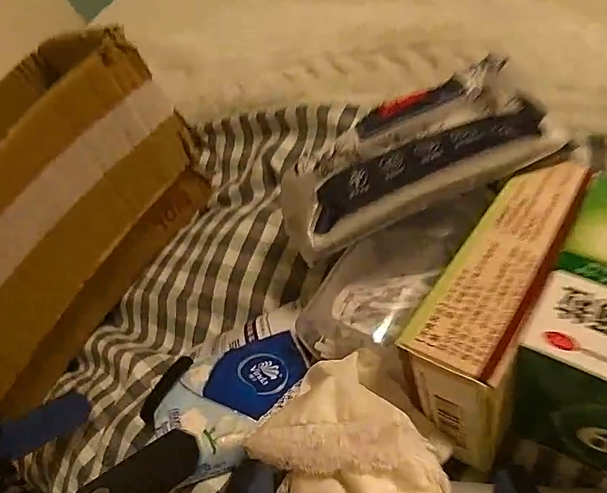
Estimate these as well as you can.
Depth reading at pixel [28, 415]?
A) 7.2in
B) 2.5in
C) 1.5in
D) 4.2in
A
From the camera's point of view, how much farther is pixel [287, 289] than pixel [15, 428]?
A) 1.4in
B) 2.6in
B
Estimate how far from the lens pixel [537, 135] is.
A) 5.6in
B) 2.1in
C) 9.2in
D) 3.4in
A
